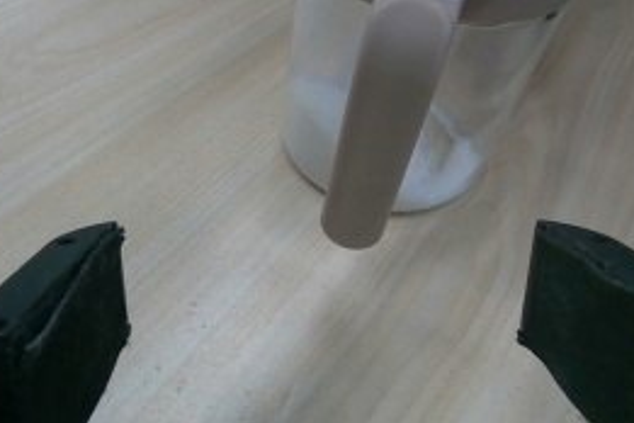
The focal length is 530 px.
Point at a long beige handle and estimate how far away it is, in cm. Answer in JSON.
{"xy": [411, 25], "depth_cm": 10.7}
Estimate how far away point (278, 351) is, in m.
0.15
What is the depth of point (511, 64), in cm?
14.8
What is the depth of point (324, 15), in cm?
14.8
